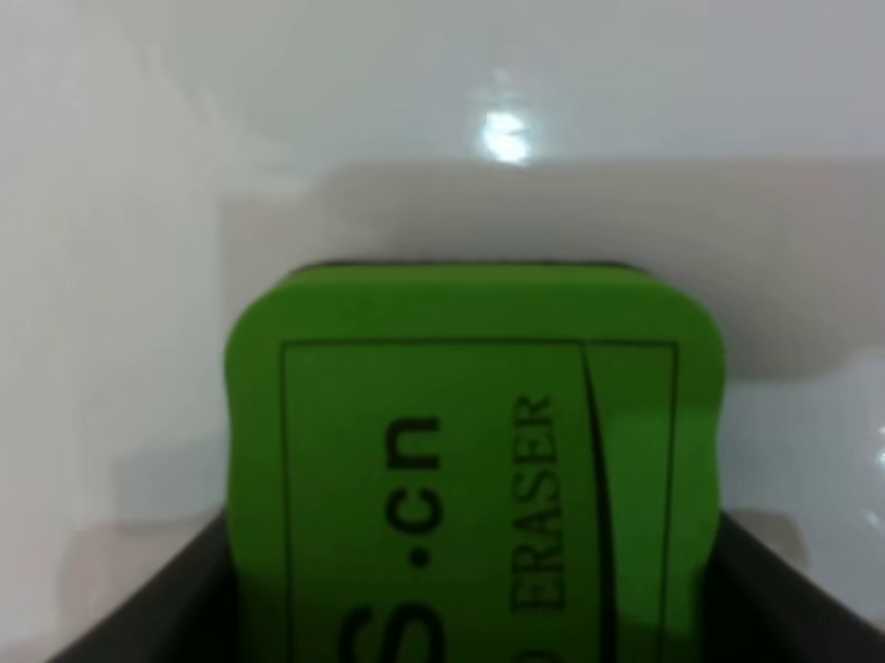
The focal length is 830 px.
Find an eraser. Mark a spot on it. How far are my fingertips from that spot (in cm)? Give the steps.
Where the fingertips would meet: pixel (472, 550), depth: about 12.0 cm
Eraser: pixel (470, 456), depth: about 9.4 cm
Ahead = object depth - fingertip depth = 9.4 - 12.0 = -2.6 cm
Right of the fingertips: about -0.1 cm
Down from the fingertips: about -1.7 cm
Straight-line distance = sqrt(ahead^2 + right^2 + down^2) = sqrt((-2.6)^2 + (-0.1)^2 + (-1.7)^2) = 3.1 cm
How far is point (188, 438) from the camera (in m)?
0.118
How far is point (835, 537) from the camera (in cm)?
12.1
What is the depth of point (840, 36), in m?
0.106
